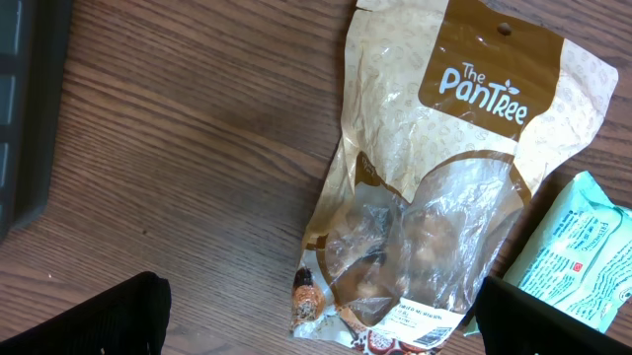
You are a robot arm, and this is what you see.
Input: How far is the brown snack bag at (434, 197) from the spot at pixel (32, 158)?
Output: Approximately 24.2 cm.
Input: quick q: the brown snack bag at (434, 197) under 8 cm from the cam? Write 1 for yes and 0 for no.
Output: 0
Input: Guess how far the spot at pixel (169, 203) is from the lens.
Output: Approximately 22.4 cm.
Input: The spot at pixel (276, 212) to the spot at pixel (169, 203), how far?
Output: Approximately 7.6 cm.
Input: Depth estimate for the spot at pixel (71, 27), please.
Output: Approximately 19.9 cm.
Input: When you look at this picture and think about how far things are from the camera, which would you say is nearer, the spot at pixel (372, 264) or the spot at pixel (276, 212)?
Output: The spot at pixel (372, 264).
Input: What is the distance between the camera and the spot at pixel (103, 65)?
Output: Approximately 20.3 cm.
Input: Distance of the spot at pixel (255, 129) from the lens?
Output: Approximately 20.7 cm.
